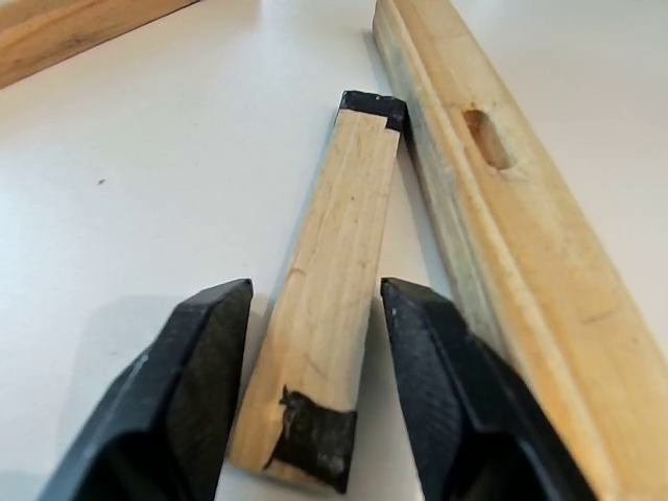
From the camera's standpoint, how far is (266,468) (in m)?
0.070

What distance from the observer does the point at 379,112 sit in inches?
5.05

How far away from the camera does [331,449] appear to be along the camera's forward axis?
72mm

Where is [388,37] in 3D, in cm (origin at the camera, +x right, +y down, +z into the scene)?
(3.0, -10.7, 14.8)

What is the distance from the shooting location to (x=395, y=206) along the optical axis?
0.412ft

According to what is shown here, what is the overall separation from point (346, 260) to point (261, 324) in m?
0.033

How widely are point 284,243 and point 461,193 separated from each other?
0.198 ft

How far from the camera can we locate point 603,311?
0.078 meters

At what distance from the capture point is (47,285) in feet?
0.333

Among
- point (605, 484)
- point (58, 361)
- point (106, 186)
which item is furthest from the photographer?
point (106, 186)

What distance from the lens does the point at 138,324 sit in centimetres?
9.8

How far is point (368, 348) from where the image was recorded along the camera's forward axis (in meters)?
0.100

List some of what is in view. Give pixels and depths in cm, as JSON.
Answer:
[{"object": "loose crossbar", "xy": [344, 198], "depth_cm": 10.9}, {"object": "loose leg", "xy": [492, 209], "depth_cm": 9.1}]

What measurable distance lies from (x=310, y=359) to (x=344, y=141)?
84mm

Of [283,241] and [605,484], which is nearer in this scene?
[605,484]

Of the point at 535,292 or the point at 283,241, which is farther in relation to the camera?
the point at 283,241

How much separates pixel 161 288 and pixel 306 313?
0.050 metres

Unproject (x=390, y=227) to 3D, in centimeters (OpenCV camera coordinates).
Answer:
(2.5, -1.6, 12.1)
